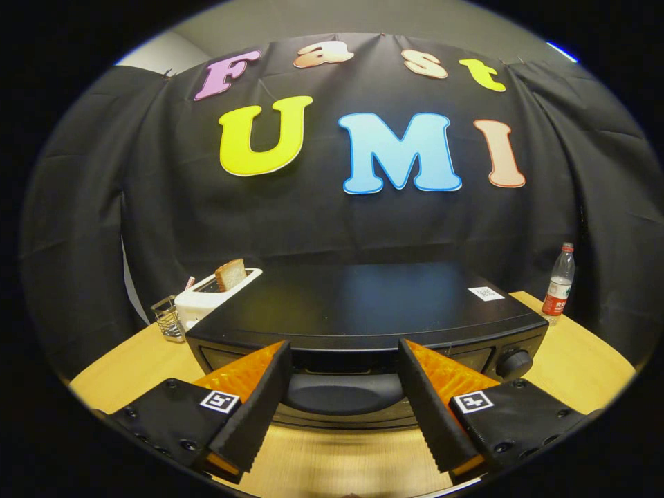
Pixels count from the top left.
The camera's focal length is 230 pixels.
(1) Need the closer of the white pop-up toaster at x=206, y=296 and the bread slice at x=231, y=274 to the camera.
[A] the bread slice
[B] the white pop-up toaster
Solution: B
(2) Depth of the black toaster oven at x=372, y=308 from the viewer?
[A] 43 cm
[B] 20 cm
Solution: B
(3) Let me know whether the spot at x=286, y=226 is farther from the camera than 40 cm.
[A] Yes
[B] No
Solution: A
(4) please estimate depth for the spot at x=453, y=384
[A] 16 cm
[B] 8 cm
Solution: B
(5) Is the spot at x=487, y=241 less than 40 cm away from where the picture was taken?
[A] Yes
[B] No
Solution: B
